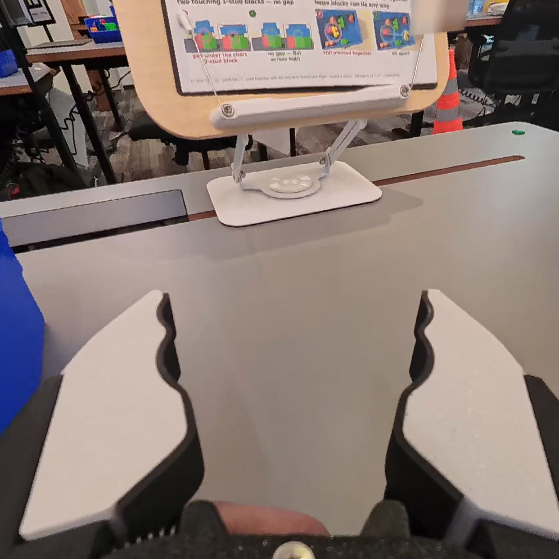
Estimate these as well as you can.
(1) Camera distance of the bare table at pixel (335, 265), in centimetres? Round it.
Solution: 38 centimetres from the camera.
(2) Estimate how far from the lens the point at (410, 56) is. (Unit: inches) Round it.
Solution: 16 inches, roughly.
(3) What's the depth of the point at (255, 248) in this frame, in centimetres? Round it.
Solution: Approximately 42 centimetres.
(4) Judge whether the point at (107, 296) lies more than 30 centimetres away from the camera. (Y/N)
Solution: Y
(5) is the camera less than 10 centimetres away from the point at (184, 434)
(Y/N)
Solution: Y
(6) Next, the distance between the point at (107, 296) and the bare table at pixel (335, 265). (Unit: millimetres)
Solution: 228 millimetres
